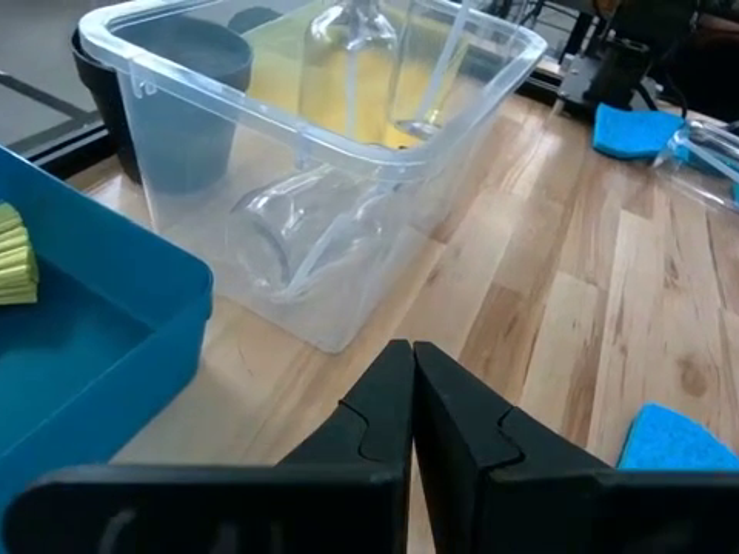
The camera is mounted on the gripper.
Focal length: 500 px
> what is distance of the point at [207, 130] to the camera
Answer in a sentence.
From the viewpoint of this photo, the point at [207, 130] is 0.234 m away.
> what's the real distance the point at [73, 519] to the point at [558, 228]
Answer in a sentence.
The distance of the point at [73, 519] from the point at [558, 228] is about 0.474 m.
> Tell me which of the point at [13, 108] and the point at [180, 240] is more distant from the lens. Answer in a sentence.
For the point at [13, 108] versus the point at [180, 240], the deeper object is the point at [13, 108].
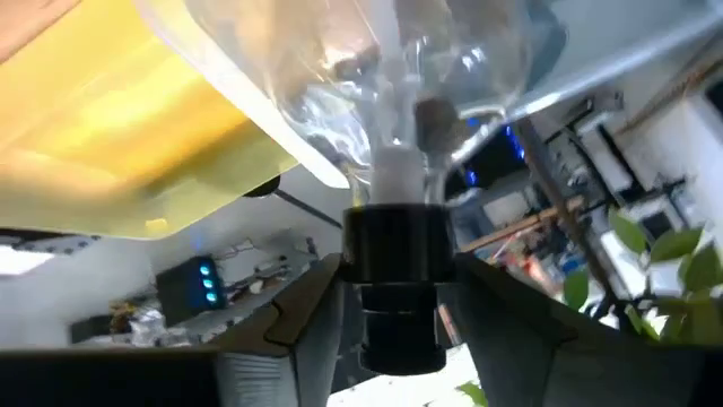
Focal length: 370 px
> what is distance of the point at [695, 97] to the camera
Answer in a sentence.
From the viewpoint of this photo, the point at [695, 97] is 3.482 m away.
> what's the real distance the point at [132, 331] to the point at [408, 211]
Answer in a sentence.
The distance of the point at [132, 331] from the point at [408, 211] is about 4.315 m.
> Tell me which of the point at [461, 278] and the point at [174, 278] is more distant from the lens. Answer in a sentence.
For the point at [461, 278] versus the point at [174, 278], the deeper object is the point at [174, 278].
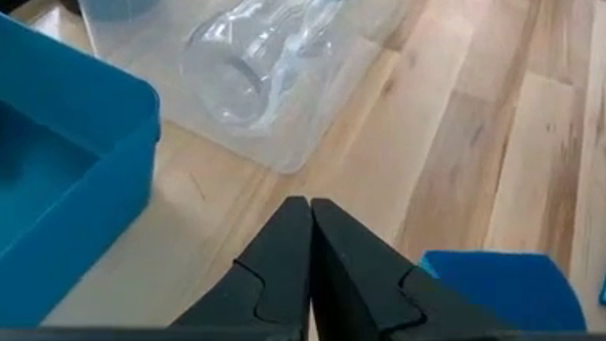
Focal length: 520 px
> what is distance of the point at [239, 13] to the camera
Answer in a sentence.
From the viewpoint of this photo, the point at [239, 13] is 0.234 m away.
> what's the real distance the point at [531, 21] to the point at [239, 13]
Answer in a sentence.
The distance of the point at [531, 21] from the point at [239, 13] is about 0.312 m.
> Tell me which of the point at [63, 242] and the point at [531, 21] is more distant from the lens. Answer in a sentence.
For the point at [63, 242] versus the point at [531, 21], the deeper object is the point at [531, 21].
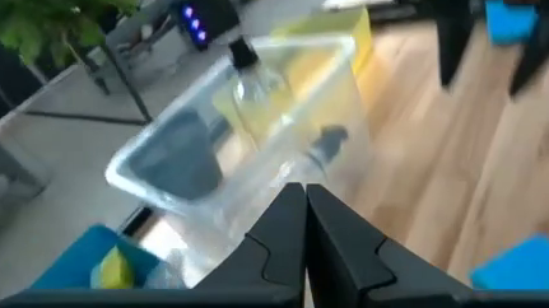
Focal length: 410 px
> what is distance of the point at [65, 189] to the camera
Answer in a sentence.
From the viewpoint of this photo, the point at [65, 189] is 2.663 m away.
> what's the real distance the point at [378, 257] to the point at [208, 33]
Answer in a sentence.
The distance of the point at [378, 257] from the point at [208, 33] is about 3.732 m.
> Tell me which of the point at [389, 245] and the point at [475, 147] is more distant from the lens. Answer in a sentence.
For the point at [389, 245] versus the point at [475, 147], the deeper object is the point at [475, 147].
